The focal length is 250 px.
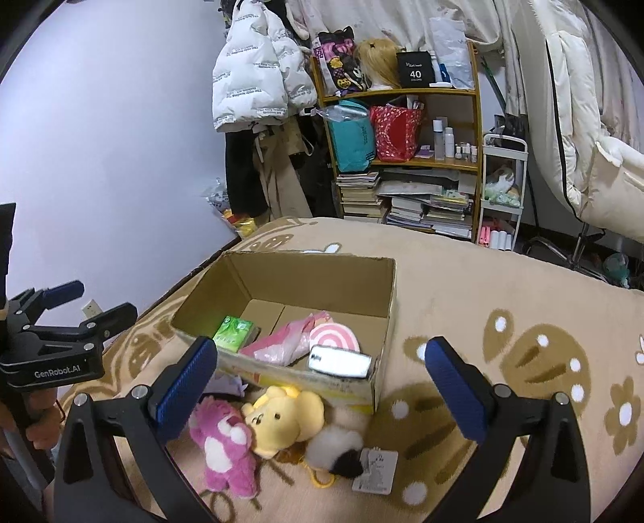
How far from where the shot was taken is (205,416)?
20.1cm

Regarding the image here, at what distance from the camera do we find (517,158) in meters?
0.657

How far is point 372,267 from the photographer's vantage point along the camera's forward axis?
0.280m

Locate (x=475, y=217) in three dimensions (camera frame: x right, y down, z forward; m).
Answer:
(0.686, -0.220, 0.937)

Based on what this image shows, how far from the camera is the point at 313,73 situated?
2.806ft

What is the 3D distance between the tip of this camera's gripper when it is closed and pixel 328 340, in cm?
14.3

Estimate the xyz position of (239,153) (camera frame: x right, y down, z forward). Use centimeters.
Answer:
(-38.1, -53.2, 103.0)

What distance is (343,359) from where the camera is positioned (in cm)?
18.0

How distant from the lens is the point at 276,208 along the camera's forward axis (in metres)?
1.260

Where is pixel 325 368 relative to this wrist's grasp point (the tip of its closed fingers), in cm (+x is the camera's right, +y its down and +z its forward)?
(0.2, 4.1, 4.8)

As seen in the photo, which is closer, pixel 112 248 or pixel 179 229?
pixel 112 248

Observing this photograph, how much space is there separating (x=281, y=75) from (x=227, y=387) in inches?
40.06

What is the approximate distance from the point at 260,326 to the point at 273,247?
265 mm

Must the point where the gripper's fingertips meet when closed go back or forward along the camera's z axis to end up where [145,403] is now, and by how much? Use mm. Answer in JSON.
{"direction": "back", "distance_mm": 73}

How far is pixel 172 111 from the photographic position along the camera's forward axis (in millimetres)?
914

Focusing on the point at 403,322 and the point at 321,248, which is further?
the point at 321,248

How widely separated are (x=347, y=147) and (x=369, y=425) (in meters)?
1.041

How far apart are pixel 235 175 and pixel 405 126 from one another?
0.803 metres

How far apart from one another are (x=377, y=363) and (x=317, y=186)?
3.884 feet

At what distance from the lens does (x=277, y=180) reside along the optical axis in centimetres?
117.7

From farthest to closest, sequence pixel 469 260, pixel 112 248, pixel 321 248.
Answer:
1. pixel 112 248
2. pixel 321 248
3. pixel 469 260

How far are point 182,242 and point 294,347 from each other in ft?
3.797

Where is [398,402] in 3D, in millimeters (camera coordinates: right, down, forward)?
(88, 155, 244)

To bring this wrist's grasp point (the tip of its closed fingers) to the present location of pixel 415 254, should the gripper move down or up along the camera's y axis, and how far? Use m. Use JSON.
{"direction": "up", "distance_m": 0.061}

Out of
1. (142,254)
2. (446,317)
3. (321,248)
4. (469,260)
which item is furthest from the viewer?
(142,254)

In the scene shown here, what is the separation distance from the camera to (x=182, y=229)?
3.817 ft

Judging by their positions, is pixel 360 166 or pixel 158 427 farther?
pixel 360 166
